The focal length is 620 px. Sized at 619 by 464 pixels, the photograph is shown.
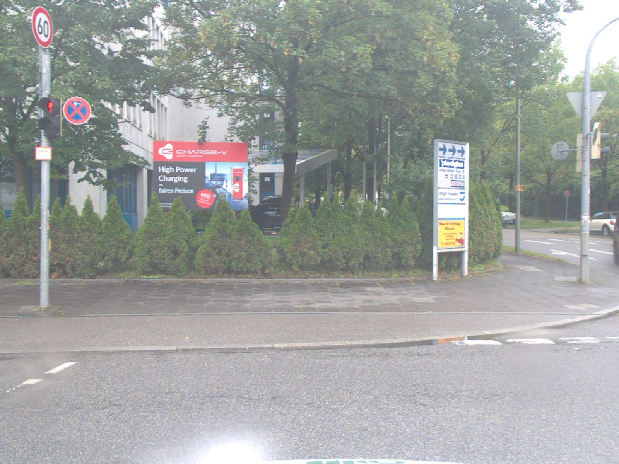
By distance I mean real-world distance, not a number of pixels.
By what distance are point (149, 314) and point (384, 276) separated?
530 centimetres

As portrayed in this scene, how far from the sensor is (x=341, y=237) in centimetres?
1273

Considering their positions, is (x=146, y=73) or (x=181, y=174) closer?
(x=181, y=174)

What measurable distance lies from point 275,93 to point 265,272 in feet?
13.0

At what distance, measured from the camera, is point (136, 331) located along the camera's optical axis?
851 centimetres

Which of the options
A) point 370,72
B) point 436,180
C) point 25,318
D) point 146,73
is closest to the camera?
point 25,318

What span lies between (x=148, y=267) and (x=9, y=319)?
11.6 ft

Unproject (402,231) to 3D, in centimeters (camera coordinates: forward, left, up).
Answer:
(1307, -196, 1)

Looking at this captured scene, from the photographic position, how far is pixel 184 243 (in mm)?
12390

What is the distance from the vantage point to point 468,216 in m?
13.6

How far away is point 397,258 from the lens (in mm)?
13211

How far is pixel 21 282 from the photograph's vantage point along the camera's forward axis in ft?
39.8

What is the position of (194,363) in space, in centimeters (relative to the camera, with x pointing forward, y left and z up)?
(686, 126, -137)

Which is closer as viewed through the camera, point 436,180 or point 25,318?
point 25,318

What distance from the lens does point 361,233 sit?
12.8 meters

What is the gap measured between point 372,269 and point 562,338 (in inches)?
210

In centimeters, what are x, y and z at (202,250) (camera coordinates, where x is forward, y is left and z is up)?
(1245, 213, -36)

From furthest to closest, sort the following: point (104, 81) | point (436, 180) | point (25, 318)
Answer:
1. point (436, 180)
2. point (104, 81)
3. point (25, 318)

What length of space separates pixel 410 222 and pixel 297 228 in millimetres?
2414

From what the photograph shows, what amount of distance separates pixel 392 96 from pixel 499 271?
4.68 m

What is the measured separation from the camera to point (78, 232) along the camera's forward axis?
12.2 meters

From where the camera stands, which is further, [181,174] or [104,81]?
[181,174]

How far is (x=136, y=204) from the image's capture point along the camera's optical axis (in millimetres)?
27880
